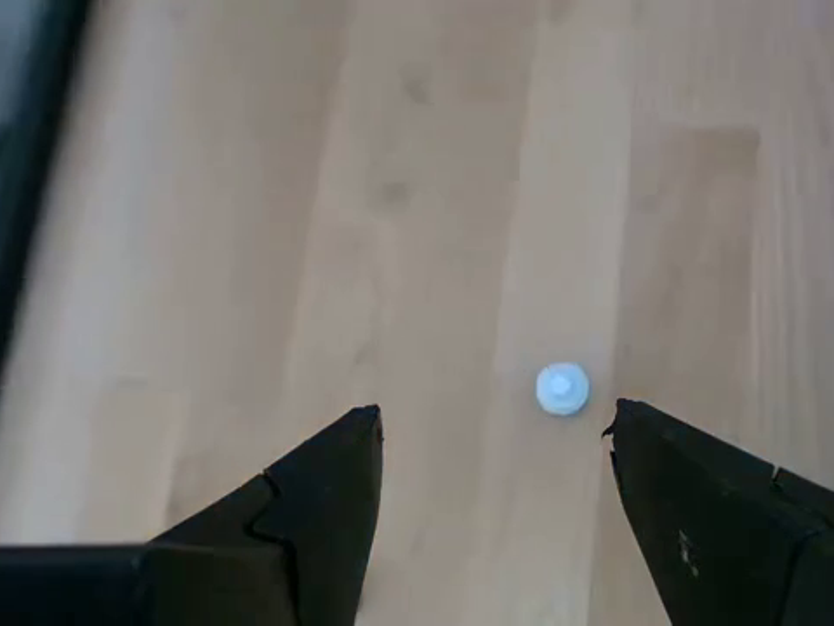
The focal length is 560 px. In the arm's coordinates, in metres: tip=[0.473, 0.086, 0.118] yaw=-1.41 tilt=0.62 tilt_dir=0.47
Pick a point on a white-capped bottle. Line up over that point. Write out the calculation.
White-capped bottle: pixel (562, 388)
Where the gripper would land: (534, 437)
Offset right in the image ≈ 0.013 m
Offset up in the image ≈ 0.015 m
Image right, in the arm's axes = (cos(yaw), sin(yaw)) = (cos(-1.41), sin(-1.41)) = (0.160, -0.987)
Image up, in the arm's axes = (-sin(yaw), cos(yaw)) = (0.987, 0.160)
Move = offset right · image right + offset up · image up = 0.013 · (0.160, -0.987) + 0.015 · (0.987, 0.160) = (0.017, -0.010) m
Goal = tip + move = (0.473, 0.086) + (0.017, -0.010) = (0.490, 0.076) m
Distance to move = √(0.017² + (-0.010)²) = 0.01972 m
Lined up to begin with (within 0.02 m)? 0.01972 < 0.02, so yes
